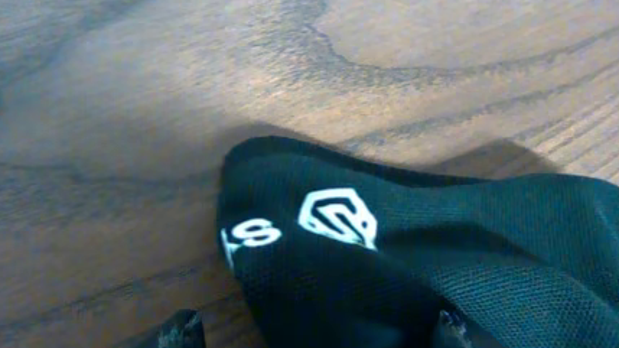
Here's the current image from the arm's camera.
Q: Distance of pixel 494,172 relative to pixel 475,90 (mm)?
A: 28
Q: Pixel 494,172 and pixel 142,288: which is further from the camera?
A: pixel 494,172
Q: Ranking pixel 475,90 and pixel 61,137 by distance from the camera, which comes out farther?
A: pixel 475,90
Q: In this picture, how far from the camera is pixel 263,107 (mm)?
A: 126
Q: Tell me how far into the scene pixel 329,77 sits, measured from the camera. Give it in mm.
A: 135
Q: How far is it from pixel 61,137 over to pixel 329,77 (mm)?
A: 71
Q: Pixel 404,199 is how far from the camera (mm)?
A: 120
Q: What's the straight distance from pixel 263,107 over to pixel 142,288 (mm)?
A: 54
